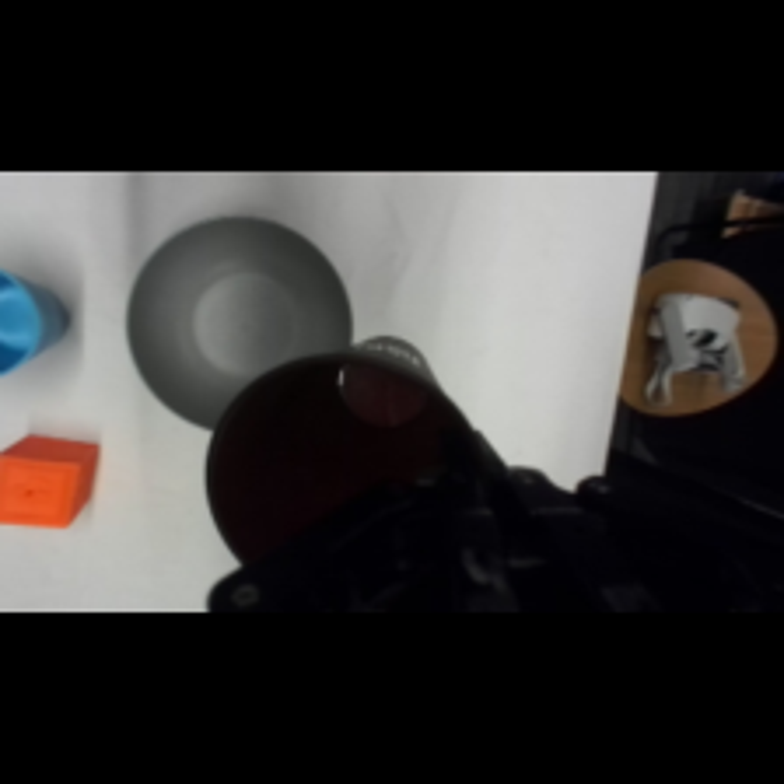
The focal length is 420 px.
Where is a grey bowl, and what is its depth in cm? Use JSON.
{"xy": [222, 306], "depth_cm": 37.9}
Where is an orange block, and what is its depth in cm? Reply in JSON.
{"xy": [43, 484], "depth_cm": 32.5}
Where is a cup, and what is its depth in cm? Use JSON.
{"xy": [19, 313], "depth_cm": 33.8}
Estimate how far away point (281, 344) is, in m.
0.400
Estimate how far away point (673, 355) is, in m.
0.982
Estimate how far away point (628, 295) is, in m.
0.527
